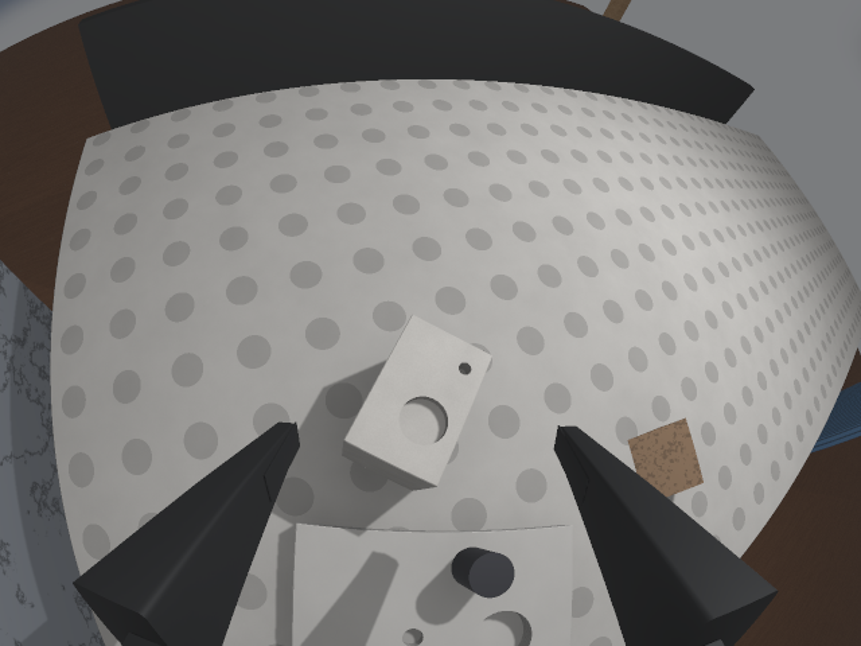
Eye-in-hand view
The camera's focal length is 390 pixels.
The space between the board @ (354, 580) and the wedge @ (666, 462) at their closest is 8.2 centimeters.
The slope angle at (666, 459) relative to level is 39°.
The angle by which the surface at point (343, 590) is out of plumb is 90°.
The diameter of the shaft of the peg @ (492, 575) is 2.6 centimeters.
